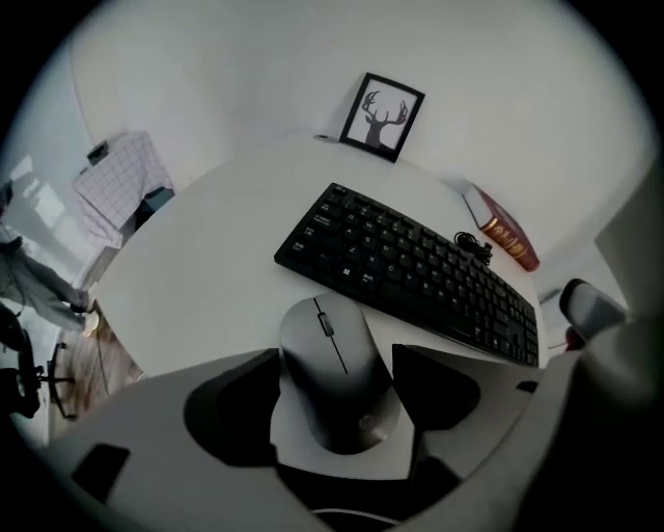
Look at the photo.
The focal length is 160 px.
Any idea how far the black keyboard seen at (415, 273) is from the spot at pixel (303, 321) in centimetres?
11.0 cm
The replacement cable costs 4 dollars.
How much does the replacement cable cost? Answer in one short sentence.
The replacement cable costs 4 dollars.
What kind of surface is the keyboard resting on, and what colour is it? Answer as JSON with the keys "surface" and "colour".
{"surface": "table", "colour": "white"}
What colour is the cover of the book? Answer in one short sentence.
The book's cover is dark red.
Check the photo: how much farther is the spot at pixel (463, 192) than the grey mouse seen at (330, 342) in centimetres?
26.5 cm
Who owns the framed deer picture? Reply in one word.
Unknown
